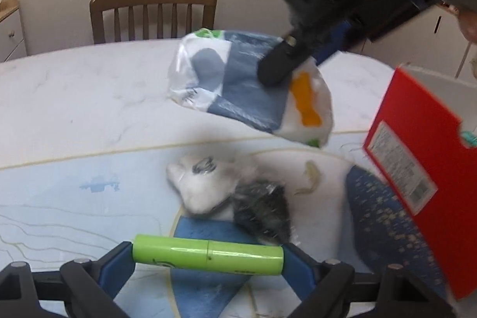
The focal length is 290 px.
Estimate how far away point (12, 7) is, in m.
0.740
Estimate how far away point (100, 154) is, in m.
0.259
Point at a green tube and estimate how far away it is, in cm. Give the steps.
Position in the image: (171, 252)
Opposite edges: (206, 270), (209, 240)
Apparent size = sqrt((209 - 206)^2 + (270 - 240)^2) = 30 px
Actual size ≈ 1.6 cm
Depth = focal length * actual size / apparent size = 290 * 1.6 / 30 = 15.5 cm
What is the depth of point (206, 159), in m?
0.224
